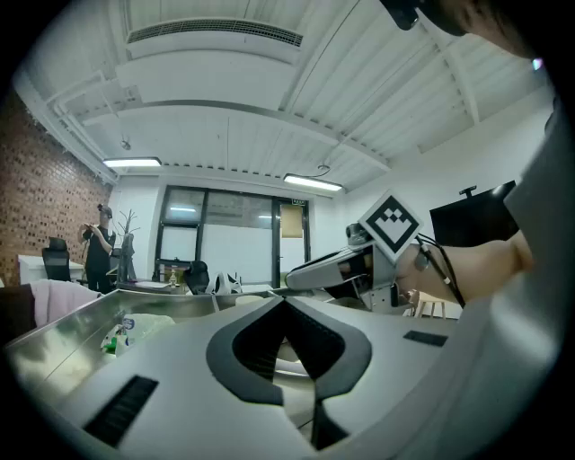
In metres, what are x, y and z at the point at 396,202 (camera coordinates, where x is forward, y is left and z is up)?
(0.140, -0.136, 0.033)

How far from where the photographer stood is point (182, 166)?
234.3 cm

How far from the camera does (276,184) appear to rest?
314.0 cm

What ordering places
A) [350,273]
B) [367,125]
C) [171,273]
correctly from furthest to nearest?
[171,273], [367,125], [350,273]

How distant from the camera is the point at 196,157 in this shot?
2192 millimetres

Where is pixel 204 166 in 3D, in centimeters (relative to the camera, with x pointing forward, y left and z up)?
(250.5, 176.7, 133.8)

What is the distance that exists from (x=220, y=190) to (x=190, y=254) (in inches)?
63.32

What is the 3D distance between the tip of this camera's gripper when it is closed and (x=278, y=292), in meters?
0.507

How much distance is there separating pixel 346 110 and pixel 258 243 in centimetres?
301.0

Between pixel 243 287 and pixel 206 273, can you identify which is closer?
pixel 206 273

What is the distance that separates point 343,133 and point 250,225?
267.0cm

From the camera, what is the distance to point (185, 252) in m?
2.492

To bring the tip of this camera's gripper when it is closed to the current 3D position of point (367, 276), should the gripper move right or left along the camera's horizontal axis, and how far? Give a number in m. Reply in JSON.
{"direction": "right", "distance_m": 0.102}

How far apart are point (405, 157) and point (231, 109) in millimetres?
3141

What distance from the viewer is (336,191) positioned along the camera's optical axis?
12.669 feet

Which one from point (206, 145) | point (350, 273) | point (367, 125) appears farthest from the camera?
point (206, 145)

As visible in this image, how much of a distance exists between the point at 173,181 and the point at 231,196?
1410 millimetres

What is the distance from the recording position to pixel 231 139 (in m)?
1.891

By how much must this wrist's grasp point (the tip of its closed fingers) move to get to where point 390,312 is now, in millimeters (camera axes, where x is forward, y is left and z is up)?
(29, -131, -59)

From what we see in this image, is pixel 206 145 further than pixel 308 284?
Yes

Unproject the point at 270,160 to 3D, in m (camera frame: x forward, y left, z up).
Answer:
(2.517, 0.315, 1.363)

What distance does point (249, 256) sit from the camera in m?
2.999

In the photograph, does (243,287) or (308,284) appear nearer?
(308,284)

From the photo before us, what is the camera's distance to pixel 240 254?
2933 mm

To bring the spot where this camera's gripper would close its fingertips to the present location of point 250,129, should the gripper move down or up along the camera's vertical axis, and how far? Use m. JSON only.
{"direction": "up", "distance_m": 1.547}

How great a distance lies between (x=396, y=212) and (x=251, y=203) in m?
3.318

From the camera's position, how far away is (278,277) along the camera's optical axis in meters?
3.123
